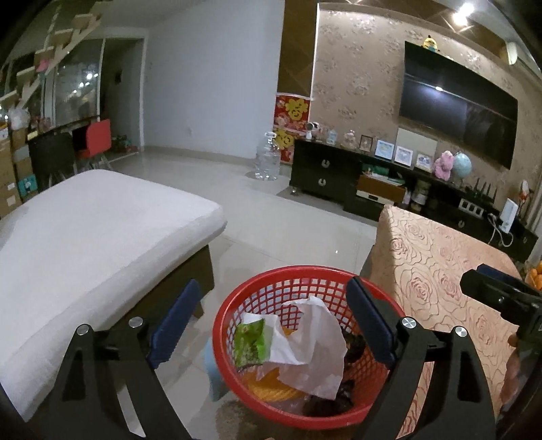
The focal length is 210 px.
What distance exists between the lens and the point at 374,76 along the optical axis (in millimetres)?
1264

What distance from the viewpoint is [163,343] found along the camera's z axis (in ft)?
0.214

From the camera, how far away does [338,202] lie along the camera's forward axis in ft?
5.232

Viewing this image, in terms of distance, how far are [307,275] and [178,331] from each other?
0.220m

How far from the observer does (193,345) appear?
58.3 cm

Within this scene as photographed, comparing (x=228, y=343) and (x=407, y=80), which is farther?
(x=407, y=80)

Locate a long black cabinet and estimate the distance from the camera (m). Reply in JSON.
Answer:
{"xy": [325, 169], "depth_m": 1.416}

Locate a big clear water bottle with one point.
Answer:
(267, 157)

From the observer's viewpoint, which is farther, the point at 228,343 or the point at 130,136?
the point at 130,136

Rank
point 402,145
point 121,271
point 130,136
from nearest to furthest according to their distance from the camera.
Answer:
point 121,271, point 402,145, point 130,136

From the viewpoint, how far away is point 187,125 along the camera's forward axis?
234.2 cm

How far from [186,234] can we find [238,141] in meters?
1.987

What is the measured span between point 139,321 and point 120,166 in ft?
10.058

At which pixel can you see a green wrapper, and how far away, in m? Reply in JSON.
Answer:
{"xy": [251, 343], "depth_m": 0.195}

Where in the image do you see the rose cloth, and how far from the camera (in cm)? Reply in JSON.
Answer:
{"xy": [446, 270], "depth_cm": 36.5}

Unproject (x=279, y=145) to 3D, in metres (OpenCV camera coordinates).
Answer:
(0.080, -0.771, 1.928)

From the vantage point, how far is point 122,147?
288.1cm

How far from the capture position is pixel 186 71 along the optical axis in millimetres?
1975

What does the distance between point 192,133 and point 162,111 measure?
0.744 meters

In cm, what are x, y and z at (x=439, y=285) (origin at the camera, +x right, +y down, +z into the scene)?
(35.5, 12.8, 32.4)

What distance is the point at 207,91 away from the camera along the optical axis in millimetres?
1997

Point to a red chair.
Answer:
(98, 138)

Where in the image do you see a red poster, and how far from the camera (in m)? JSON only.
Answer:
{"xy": [292, 112], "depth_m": 1.716}
